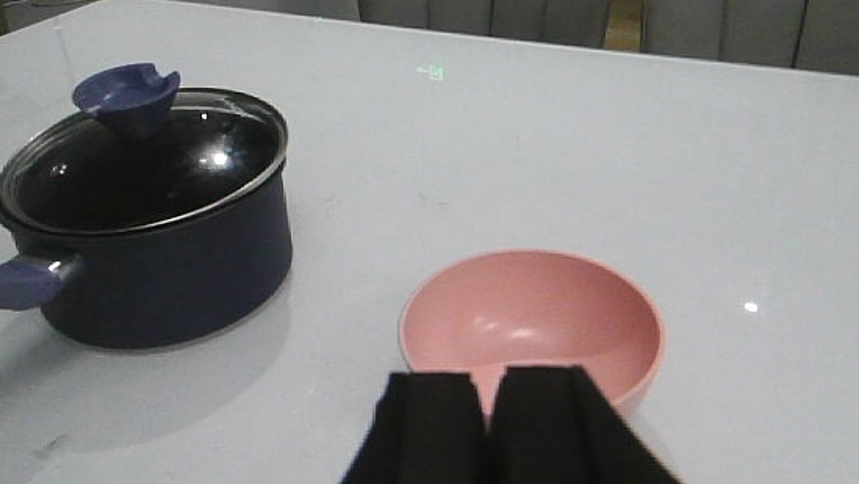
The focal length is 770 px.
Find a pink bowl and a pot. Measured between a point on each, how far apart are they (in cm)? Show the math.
Pink bowl: pixel (503, 309), depth ≈ 45.3 cm
Pot: pixel (141, 210), depth ≈ 42.8 cm
Difference across the image ≈ 20.9 cm
Depth difference = 45.3 - 42.8 = 2.5 cm
Total distance = √(difference across the image² + depth difference²) = √(20.9² + 2.5²) = 21.0 cm
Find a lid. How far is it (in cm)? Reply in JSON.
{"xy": [86, 179], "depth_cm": 45.0}
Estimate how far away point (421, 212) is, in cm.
59.7
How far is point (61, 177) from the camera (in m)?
0.461
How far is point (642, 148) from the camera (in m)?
0.690
